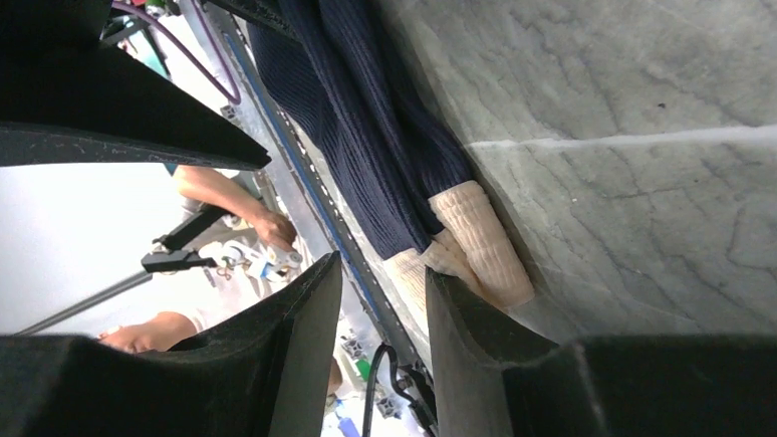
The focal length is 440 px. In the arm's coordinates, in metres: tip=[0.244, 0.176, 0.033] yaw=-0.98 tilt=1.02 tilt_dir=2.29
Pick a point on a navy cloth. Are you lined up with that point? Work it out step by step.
Navy cloth: pixel (336, 80)
Where the gripper would land, going straight down: (392, 258)
Gap right in the picture ~ -0.031 m
Gap up in the picture ~ 0.054 m
Picture right, in the arm's axes = (cos(yaw), sin(yaw)) = (cos(-0.98), sin(-0.98)) = (0.557, -0.830)
Picture up, in the arm's axes = (-sin(yaw), cos(yaw)) = (0.830, 0.557)
Move = gap right * picture right + gap up * picture up = -0.031 * (0.557, -0.830) + 0.054 * (0.830, 0.557) = (0.028, 0.056) m
New position = tip + move = (0.244, 0.176) + (0.028, 0.056) = (0.272, 0.232) m
Length of the move = sqrt(0.028**2 + 0.056**2) = 0.063 m
Lined up (within 0.02 m)? 0.063 >= 0.02, so no
